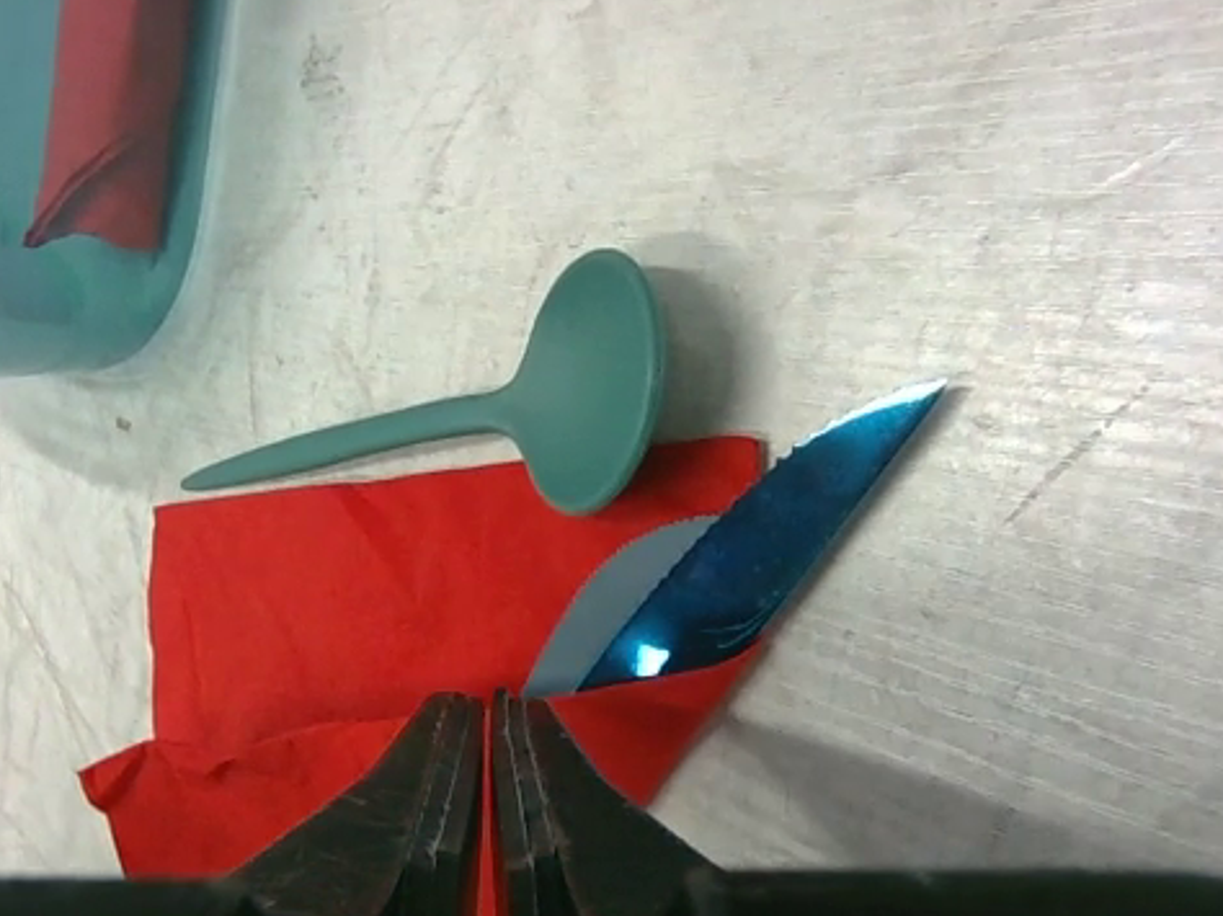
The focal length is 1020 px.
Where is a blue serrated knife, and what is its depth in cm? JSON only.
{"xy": [708, 610], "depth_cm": 15.0}
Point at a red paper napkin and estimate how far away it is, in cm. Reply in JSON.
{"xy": [313, 610], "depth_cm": 23.5}
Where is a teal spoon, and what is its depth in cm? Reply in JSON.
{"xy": [576, 408], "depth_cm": 16.3}
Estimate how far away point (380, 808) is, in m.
0.10
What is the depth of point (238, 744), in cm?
25.7
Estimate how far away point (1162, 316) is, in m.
0.11
